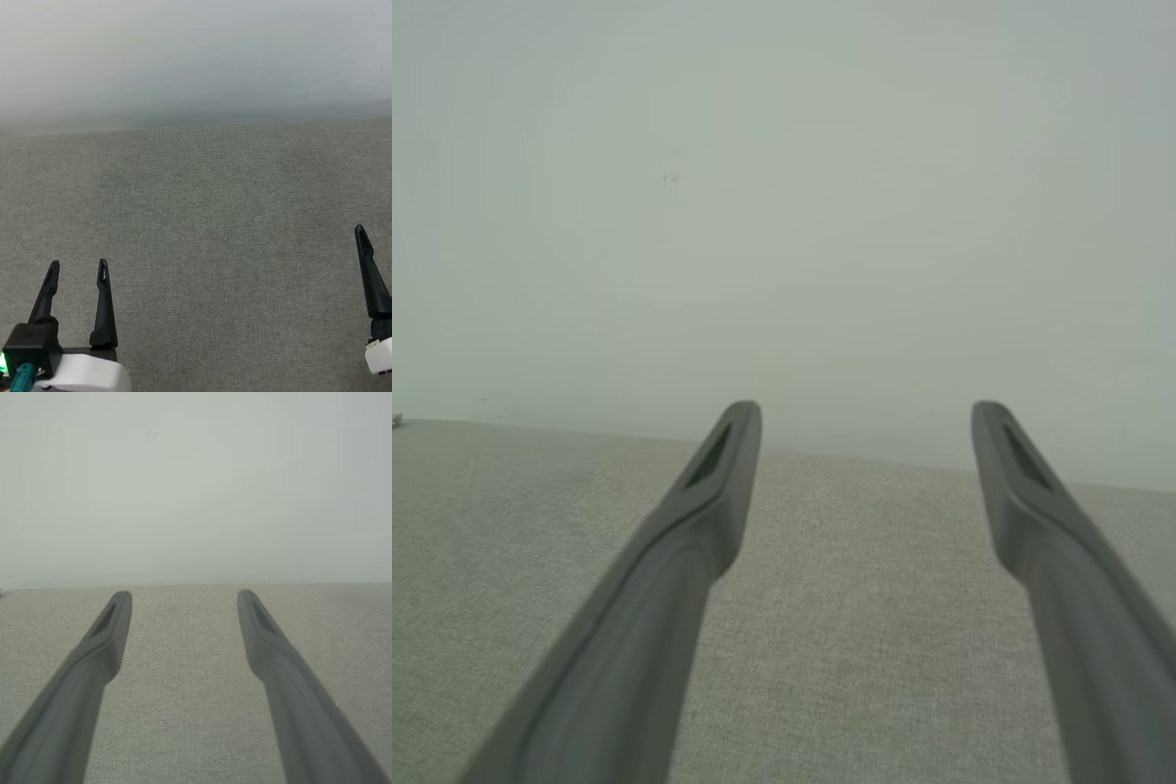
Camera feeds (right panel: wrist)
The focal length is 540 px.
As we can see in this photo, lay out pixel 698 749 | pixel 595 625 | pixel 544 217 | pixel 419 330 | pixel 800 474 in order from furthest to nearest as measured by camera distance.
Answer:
pixel 419 330 → pixel 544 217 → pixel 800 474 → pixel 698 749 → pixel 595 625

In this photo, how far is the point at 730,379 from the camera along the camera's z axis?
2.338 feet

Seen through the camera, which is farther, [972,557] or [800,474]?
[800,474]

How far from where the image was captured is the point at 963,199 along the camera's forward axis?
1.779 ft

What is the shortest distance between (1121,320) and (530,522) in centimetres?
59.0

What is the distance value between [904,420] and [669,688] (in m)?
0.607

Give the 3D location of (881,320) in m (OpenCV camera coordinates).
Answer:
(0.115, -0.085, 0.617)

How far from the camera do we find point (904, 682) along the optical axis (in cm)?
26.0

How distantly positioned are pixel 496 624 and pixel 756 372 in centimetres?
42.5

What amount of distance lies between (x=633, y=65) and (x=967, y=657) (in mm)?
668

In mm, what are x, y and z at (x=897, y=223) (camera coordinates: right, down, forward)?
(126, -187, 573)

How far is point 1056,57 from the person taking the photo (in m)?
0.469

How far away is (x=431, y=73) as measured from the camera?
0.698 meters

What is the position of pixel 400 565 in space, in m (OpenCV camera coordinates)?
(-0.254, 0.116, 0.381)

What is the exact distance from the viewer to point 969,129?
1.696 ft

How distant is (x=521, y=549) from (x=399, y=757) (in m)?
0.145

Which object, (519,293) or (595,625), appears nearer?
(595,625)

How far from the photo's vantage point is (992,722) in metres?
0.235

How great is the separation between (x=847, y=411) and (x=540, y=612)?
0.423 m

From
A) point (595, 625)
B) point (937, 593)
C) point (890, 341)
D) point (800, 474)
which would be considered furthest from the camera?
point (890, 341)

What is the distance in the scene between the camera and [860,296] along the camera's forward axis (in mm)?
616

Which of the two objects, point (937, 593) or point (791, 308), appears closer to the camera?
point (937, 593)

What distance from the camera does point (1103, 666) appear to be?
0.183 feet
